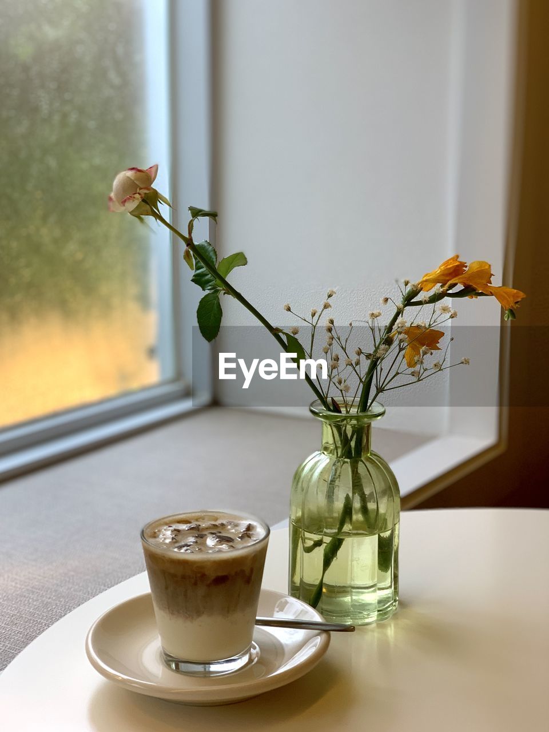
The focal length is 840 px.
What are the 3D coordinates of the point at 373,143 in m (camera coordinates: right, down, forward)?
(0.24, -0.55, 2.07)

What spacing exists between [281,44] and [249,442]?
1025 mm

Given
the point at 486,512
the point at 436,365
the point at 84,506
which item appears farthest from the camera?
the point at 84,506

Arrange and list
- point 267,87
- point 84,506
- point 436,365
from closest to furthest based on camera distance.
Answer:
1. point 436,365
2. point 84,506
3. point 267,87

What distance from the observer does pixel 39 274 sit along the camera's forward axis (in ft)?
7.29

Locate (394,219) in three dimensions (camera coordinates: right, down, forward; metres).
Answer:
(0.29, -0.36, 2.05)

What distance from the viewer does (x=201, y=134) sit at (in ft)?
7.92

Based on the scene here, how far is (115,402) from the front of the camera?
8.02 ft

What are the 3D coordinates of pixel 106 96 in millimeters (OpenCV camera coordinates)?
(-474, -760, 2373)

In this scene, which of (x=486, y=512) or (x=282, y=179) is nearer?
(x=486, y=512)

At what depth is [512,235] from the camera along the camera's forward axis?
2018 millimetres

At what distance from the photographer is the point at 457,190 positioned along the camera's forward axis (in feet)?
6.77

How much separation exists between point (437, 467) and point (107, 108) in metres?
1.36

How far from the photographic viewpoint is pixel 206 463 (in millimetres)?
2031

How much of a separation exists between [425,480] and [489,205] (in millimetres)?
691

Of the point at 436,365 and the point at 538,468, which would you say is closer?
the point at 436,365

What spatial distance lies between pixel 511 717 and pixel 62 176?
195cm

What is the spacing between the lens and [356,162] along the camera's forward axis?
2.04m

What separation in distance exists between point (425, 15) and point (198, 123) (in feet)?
2.33

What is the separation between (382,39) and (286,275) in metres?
1.13

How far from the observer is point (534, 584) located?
2.86 feet

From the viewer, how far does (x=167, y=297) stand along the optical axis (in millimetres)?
2621
